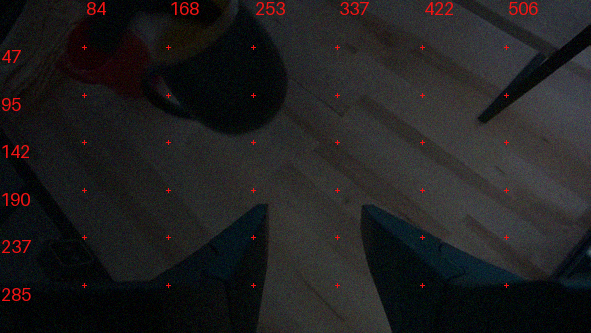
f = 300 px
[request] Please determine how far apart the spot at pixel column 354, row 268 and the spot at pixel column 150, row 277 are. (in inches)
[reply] 10.3 in.
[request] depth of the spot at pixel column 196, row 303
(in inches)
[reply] 1.6 in.
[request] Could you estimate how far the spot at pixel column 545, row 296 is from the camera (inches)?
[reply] 1.6 in.
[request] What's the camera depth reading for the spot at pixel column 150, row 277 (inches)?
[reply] 15.3 in.
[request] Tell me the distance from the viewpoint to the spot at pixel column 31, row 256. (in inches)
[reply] 16.9 in.
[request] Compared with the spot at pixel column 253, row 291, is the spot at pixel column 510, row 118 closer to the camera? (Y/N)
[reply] N.
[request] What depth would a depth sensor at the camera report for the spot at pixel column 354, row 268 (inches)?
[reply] 13.7 in.
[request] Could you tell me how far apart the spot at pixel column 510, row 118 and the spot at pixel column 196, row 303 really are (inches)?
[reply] 16.3 in.
